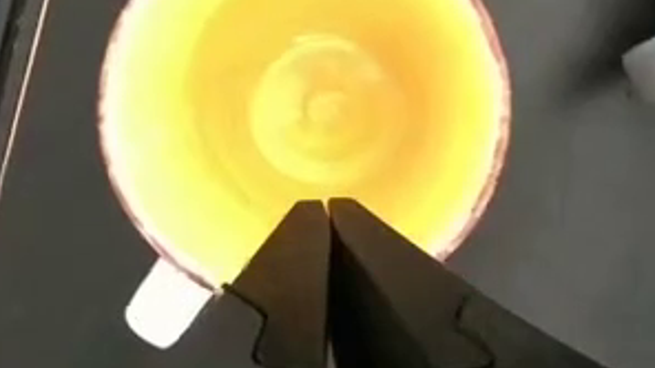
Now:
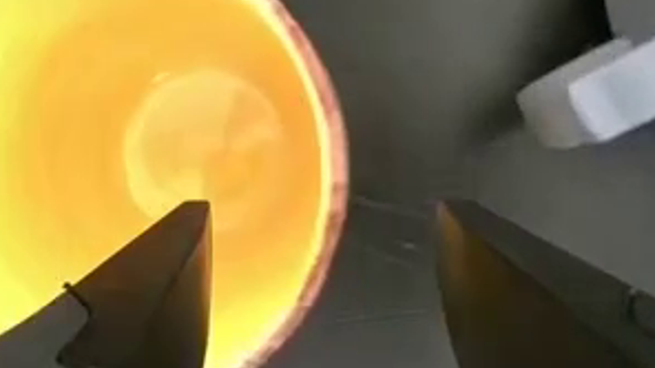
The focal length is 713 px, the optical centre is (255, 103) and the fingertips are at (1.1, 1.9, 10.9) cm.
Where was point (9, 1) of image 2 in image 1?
out of view
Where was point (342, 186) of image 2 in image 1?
[503, 141]
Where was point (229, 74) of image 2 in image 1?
[359, 35]
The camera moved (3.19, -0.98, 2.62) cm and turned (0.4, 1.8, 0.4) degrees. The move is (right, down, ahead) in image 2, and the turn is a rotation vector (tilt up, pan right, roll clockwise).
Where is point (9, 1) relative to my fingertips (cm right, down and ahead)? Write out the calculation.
Match in image 1: out of view, so can't triangulate
Estimated depth ≈ 13.6 cm
Right of the camera = (x - centre x) × depth / focal length = (9 - 255) × 13.6 / 713 = -4.7 cm
Down from the camera = (y - centre y) × depth / focal length = (1 - 103) × 13.6 / 713 = -1.9 cm
From the fingertips = (right, down, depth) - fingertips = (-4.7, -1.9, 13.6) - (1.1, 1.9, 10.9) = (-5.8, -3.8, 2.7) cm
Is that point where the fingertips would close? no
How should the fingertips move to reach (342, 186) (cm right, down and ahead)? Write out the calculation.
Match in image 1: (503, 141)
Lens distortion: small
Corrected for the turn = (503, 141) rotated by (-0.4, -1.8, -0.4) degrees = (479, 144)
Disparity in x = 479 - 342 = 137 px
Pixels from centre = 479 - 255 = 224 px
Depth = (focal length × move right - pixels from centre × move ahead) / disparity = (713 × 3.19 - 224 × 2.62) / 137 = (2274.47 - 586.88) / 137 = 1687.59 / 137 = 12.3 cm
Right of the camera = (x - centre x) × depth / focal length = (342 - 255) × 12.3 / 713 = 1.5 cm
Down from the camera = (y - centre y) × depth / focal length = (186 - 103) × 12.3 / 713 = 1.4 cm
From the fingertips = (right, down, depth) - fingertips = (1.5, 1.4, 12.3) - (1.1, 1.9, 10.9) = (0.4, -0.5, 1.4) cm
Is that point where the fingertips would close? maybe
